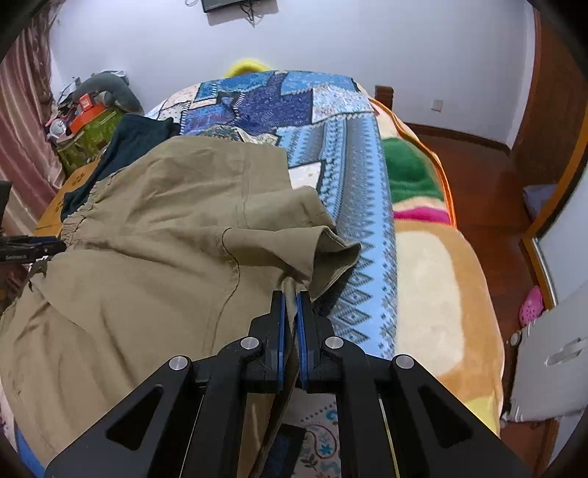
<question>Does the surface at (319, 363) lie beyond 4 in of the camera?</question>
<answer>no</answer>
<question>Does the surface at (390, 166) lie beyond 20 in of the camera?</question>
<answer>no</answer>
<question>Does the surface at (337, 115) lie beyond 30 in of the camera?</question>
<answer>no</answer>
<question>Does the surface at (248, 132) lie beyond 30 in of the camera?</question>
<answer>no</answer>
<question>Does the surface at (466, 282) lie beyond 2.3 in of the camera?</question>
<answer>yes</answer>
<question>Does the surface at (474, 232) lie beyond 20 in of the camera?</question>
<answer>yes</answer>
